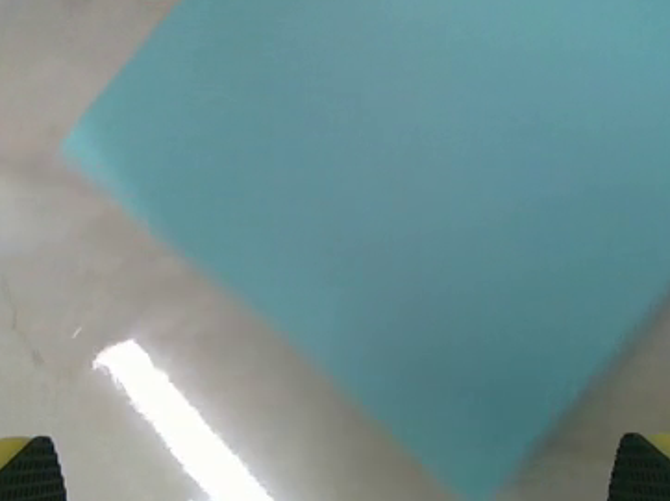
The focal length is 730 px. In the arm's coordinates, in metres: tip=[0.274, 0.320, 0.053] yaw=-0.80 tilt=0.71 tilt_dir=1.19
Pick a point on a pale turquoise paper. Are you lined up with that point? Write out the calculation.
Pale turquoise paper: at (450, 119)
Where the gripper would land, going straight down: (410, 433)
Offset right in the image ~ 0.010 m
Offset up in the image ~ 0.057 m
Image right, in the arm's axes = (cos(yaw), sin(yaw)) = (cos(-0.80), sin(-0.80)) = (0.697, -0.717)
Image up, in the arm's axes = (-sin(yaw), cos(yaw)) = (0.717, 0.697)
Move = offset right * image right + offset up * image up = 0.010 * (0.697, -0.717) + 0.057 * (0.717, 0.697) = (0.048, 0.033) m
Target = tip + move = (0.274, 0.320) + (0.048, 0.033) = (0.322, 0.353) m
Length of the move = sqrt(0.048**2 + 0.033**2) = 0.058 m
Lined up (within 0.02 m)? 0.058 >= 0.02, so no
